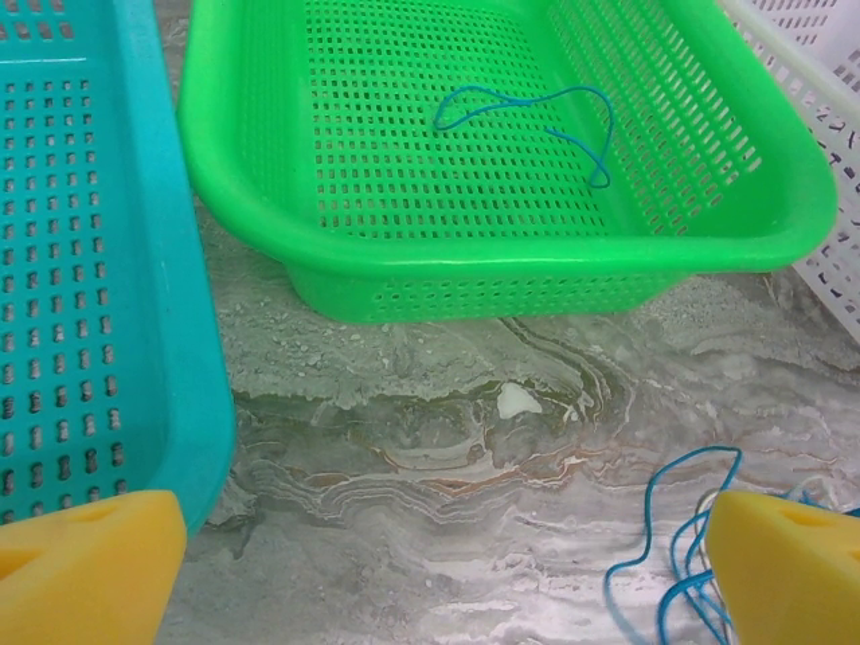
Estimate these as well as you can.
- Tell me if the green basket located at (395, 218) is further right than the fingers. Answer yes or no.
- no
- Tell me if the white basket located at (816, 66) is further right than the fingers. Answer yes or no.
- yes
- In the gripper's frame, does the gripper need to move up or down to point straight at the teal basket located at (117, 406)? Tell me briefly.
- It's down.
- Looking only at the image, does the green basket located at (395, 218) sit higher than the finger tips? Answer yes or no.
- Yes.
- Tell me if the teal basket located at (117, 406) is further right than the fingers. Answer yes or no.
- no
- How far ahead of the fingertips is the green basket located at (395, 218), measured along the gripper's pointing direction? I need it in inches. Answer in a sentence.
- The fingertips would come level with the green basket located at (395, 218) after a forward move of 9 in.
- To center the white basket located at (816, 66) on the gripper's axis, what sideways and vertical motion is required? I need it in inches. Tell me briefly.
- Shift 7 in right and 3 in up.
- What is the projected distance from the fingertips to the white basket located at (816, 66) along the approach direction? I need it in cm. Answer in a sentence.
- Projected onto the approach axis, the distance from the fingertips to the white basket located at (816, 66) comes to 22 cm.
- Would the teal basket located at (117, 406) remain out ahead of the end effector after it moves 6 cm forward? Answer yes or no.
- yes
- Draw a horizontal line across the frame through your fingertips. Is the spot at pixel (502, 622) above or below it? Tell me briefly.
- The spot at pixel (502, 622) appears below the fingertips in the frame.
